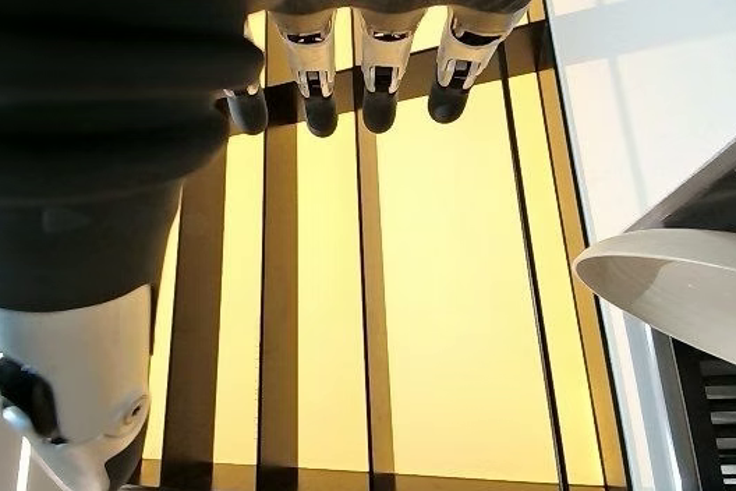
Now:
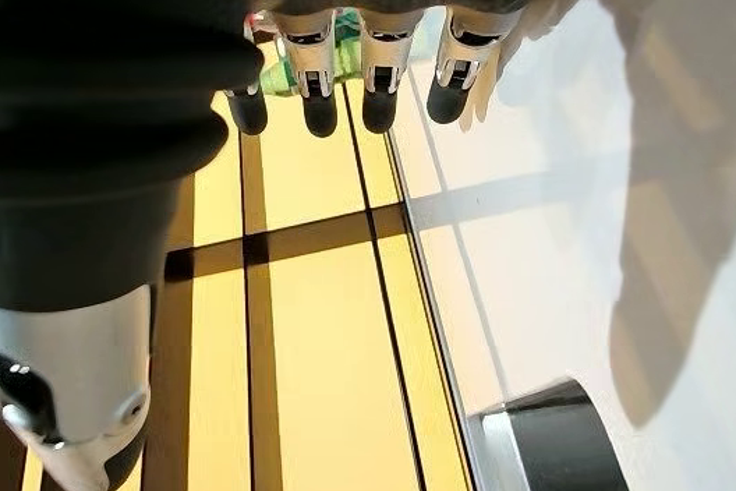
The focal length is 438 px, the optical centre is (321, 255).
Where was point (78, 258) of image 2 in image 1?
on the gripper
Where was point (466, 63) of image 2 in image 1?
on the gripper
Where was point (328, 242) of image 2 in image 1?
hidden
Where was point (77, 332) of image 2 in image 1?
on the gripper
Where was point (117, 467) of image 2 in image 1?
on the gripper
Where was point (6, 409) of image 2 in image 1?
on the gripper
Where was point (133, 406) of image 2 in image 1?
on the gripper
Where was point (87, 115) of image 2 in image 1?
on the gripper
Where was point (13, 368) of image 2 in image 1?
on the gripper
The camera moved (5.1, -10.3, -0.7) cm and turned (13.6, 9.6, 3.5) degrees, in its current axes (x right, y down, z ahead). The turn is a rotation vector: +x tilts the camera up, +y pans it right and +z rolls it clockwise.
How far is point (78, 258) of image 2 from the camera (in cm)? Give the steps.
Same point in image 1: it moves with the camera, so can't triangulate
Depth by eye: about 6.5 cm
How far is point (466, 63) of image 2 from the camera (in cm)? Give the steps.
Same point in image 1: it moves with the camera, so can't triangulate
Depth by eye: about 14.3 cm
